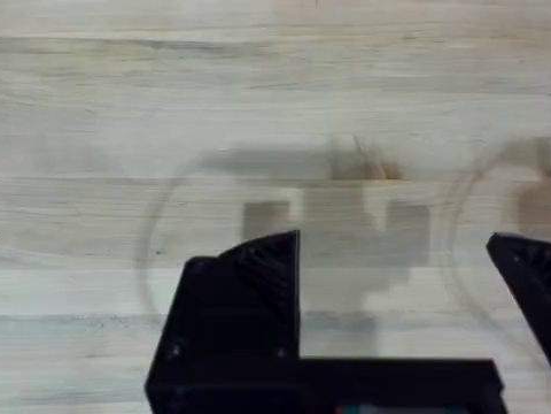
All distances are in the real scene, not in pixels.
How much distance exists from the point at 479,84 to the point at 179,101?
31.5 centimetres

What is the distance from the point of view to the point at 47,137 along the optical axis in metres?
0.441

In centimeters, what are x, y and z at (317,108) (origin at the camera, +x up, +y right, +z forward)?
(10.2, 4.4, 43.5)

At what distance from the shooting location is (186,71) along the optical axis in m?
0.437

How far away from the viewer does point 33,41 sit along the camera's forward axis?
441 millimetres

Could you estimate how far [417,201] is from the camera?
0.434 meters

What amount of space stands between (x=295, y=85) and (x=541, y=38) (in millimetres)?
267

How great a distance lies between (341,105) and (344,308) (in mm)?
214

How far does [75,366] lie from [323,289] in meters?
0.268

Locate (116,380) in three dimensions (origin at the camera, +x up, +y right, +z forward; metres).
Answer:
(-0.179, -0.164, 0.444)

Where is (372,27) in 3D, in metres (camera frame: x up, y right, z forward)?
(0.188, 0.102, 0.433)

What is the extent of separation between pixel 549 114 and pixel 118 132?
45.3 centimetres

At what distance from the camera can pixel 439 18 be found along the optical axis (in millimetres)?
432

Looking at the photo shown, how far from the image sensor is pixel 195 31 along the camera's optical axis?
43.7 centimetres

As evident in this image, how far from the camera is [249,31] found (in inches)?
17.16

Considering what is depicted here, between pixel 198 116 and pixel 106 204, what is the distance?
0.426 ft

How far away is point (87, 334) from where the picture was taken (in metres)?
0.443

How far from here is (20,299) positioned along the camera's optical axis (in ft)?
1.457
